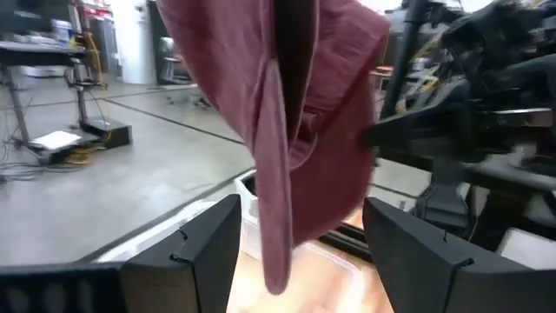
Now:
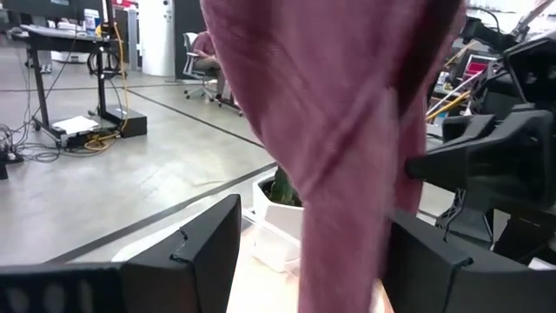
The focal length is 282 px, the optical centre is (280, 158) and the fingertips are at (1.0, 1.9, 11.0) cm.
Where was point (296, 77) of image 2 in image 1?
[228, 64]
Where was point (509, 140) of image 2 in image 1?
[440, 107]
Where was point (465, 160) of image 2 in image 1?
[408, 126]
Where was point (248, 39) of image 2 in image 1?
[196, 37]
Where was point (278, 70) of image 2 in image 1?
[221, 60]
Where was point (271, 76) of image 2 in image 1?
[218, 64]
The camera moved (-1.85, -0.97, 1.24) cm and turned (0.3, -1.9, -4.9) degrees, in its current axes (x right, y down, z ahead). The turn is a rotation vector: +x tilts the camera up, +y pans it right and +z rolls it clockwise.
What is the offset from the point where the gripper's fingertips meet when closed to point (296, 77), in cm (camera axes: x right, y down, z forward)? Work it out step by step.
Match in image 1: (228, 64)
Lens distortion: small
Corrected for the turn = (228, 64) rotated by (-0.3, 1.9, 4.9) degrees = (246, 62)
Disparity in x = 246 − 296 = -50 px
Pixels from centre = 246 − 280 = -34 px
Depth = (focal length × move right − pixels from centre × move ahead) / disparity = (282 × (-1.85) − (-34) × 1.24) / (-50) = (-521.7 − (-42.16)) / (-50) = -479.54 / (-50) = 9.6 cm
Right of the camera = (x − centre x) × depth / focal length = (296 − 280) × 9.6 / 282 = 0.5 cm
Down from the camera = (y − centre y) × depth / focal length = (77 − 158) × 9.6 / 282 = -2.8 cm
Offset = (right, down, depth) − fingertips = (0.5, -2.8, 9.6) − (1.0, 1.9, 11.0) = (-0.5, -4.7, -1.4) cm
Between the fingers? no
